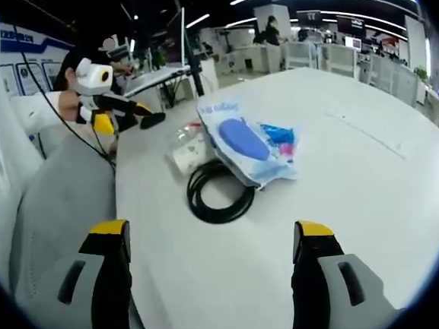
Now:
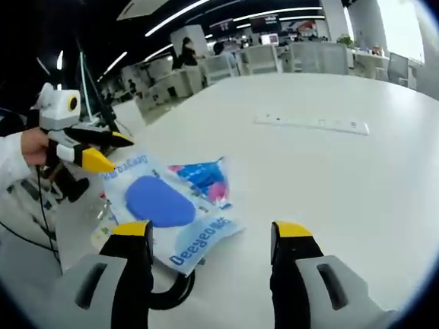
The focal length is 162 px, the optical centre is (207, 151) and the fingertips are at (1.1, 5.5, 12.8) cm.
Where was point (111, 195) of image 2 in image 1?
[208, 124]
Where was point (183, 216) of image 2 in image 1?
[261, 155]
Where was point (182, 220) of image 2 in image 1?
[260, 157]
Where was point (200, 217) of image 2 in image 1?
[271, 160]
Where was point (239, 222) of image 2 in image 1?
[296, 174]
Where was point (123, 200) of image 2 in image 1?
[217, 130]
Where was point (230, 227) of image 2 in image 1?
[289, 173]
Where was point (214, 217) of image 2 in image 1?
[280, 163]
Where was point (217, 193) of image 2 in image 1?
[286, 150]
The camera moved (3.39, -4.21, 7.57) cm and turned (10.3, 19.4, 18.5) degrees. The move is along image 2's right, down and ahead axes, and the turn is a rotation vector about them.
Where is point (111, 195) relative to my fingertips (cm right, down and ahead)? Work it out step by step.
Same point in image 1: (208, 124)
Lens distortion: too large to triangulate
Estimated depth: about 18.6 cm
Right of the camera: about -13.2 cm
Down from the camera: about 6.1 cm
Offset = (right, down, depth) - fingertips = (-13.2, 6.1, 18.6) - (1.1, 5.5, 12.8) = (-14.3, 0.6, 5.8) cm
Between the fingers? no
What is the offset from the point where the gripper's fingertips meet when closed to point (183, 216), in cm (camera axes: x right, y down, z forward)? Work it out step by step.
Same point in image 1: (261, 155)
Lens distortion: too large to triangulate
Estimated depth: about 18.2 cm
Right of the camera: about -2.9 cm
Down from the camera: about 8.0 cm
Offset = (right, down, depth) - fingertips = (-2.9, 8.0, 18.2) - (1.1, 5.5, 12.8) = (-4.0, 2.5, 5.4) cm
Between the fingers? no
